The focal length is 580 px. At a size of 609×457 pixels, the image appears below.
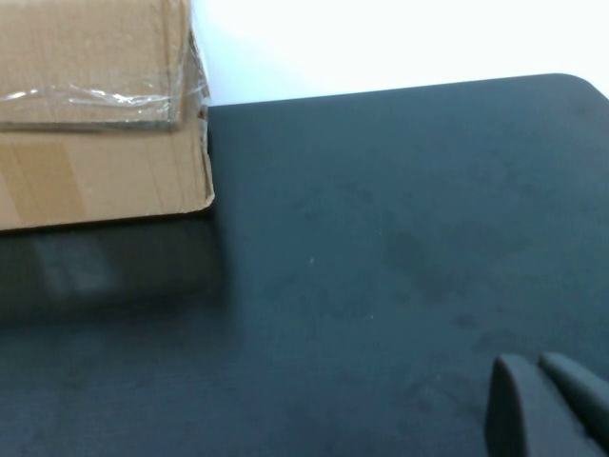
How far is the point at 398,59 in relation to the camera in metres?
0.623

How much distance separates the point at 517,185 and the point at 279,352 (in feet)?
0.889

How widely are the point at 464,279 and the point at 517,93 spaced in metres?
0.299

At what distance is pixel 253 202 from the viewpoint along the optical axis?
48.9 cm

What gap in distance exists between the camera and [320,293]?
41.3 cm

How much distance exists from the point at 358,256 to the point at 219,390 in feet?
0.493

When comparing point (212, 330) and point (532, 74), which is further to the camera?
point (532, 74)

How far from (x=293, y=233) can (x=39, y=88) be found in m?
0.205

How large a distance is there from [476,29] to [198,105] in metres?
0.346

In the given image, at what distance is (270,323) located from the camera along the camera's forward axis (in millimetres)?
393

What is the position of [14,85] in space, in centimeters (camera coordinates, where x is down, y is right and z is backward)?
(-10.0, -18.5, -37.4)

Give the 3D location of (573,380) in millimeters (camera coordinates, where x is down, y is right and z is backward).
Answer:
(24, 47, -102)

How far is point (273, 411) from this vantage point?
0.343 m

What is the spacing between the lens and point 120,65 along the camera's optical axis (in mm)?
373

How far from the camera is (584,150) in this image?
1.797ft

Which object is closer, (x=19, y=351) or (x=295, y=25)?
(x=19, y=351)

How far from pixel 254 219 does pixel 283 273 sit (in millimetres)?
67

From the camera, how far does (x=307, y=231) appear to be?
18.18 inches

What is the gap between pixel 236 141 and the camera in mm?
557

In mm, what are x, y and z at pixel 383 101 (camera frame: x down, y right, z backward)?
(-148, 86, -614)

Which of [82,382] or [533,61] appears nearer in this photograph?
[82,382]
